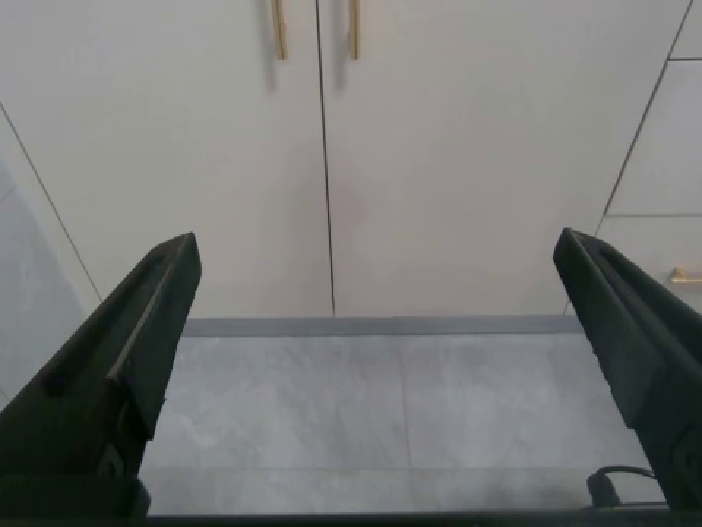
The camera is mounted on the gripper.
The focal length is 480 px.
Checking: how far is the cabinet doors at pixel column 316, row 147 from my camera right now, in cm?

About 64.4cm

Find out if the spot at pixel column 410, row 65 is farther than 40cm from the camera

Yes

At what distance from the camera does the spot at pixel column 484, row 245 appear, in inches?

About 30.6in

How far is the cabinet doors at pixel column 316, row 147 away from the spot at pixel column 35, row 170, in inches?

About 15.2in

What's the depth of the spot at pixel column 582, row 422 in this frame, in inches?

About 33.6in

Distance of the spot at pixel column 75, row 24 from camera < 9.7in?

No

